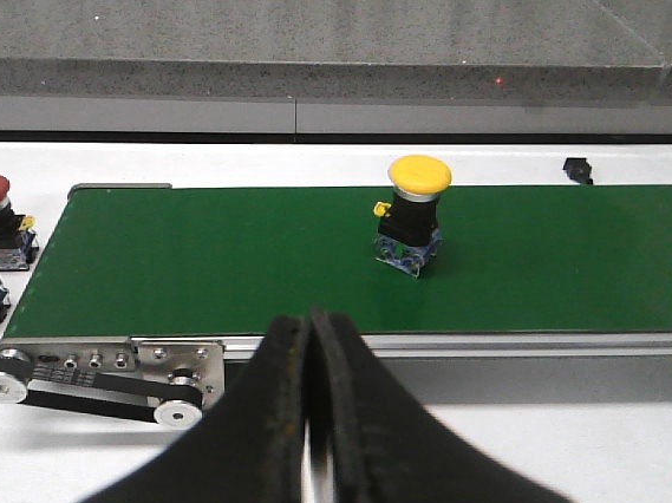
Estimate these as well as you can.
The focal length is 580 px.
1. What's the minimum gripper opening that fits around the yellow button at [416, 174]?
1.4 inches
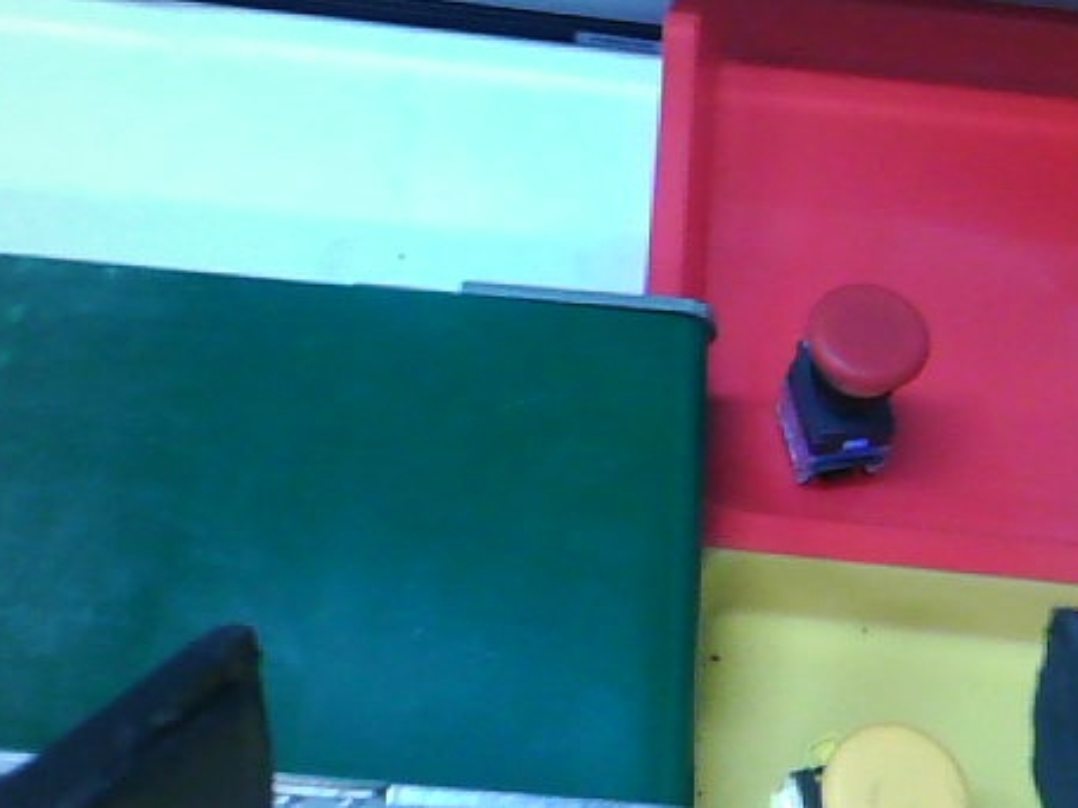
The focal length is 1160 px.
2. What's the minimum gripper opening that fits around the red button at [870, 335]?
1.4 inches
